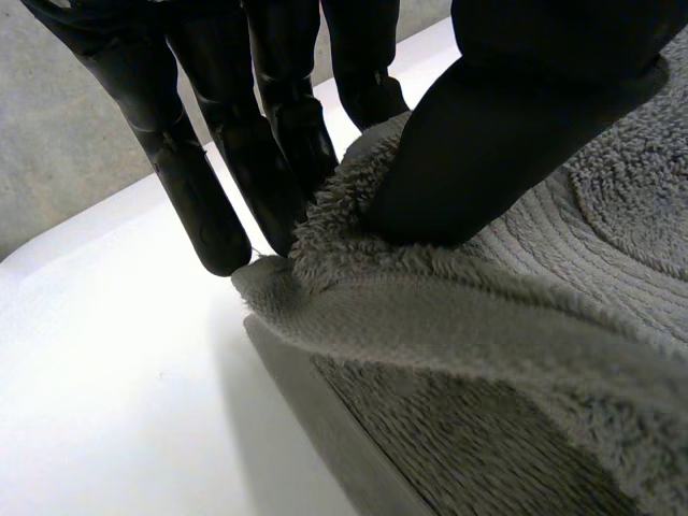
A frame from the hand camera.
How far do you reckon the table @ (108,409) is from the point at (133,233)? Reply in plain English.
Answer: distance from the table @ (108,409) to the point at (133,233) is roughly 23.4 centimeters
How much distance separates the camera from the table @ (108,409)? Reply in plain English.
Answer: The z-distance from the camera to the table @ (108,409) is 21.6 centimeters.
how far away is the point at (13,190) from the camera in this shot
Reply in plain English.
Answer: The distance from the camera to the point at (13,190) is 53.6 centimeters.
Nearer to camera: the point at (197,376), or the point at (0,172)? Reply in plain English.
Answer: Of the point at (197,376) and the point at (0,172), the shallower in depth is the point at (197,376).
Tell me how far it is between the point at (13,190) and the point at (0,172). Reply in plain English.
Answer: Straight-line distance, the point at (13,190) to the point at (0,172): 2.5 centimeters.
